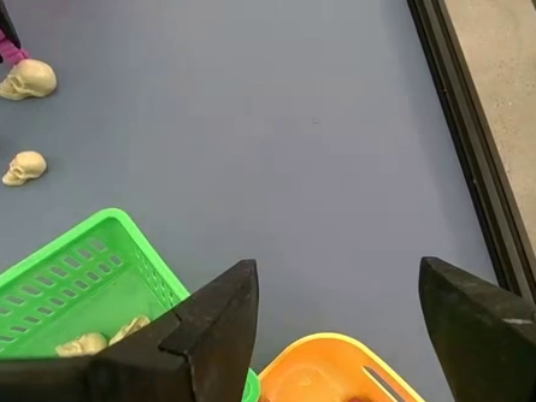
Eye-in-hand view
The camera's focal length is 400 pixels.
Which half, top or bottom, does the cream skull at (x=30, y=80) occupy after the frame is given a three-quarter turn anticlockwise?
Top.
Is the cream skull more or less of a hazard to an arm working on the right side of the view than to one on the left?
Less.
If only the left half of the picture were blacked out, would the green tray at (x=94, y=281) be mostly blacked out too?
Yes.
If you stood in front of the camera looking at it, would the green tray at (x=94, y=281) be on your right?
Yes.
